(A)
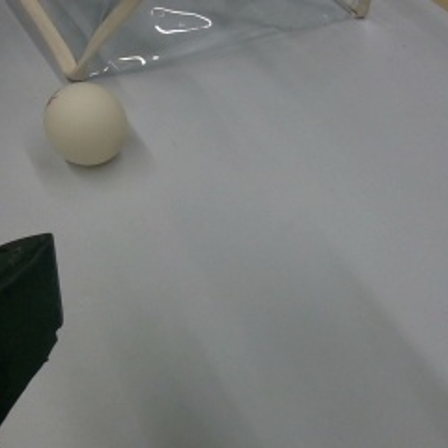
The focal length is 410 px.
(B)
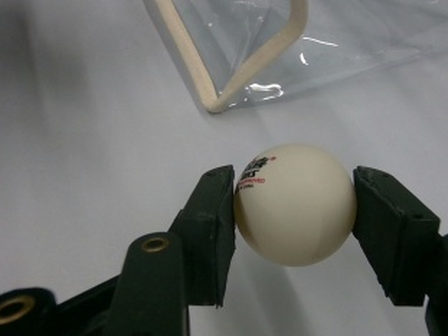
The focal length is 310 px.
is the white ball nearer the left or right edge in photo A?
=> left
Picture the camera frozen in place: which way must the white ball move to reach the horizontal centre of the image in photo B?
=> left
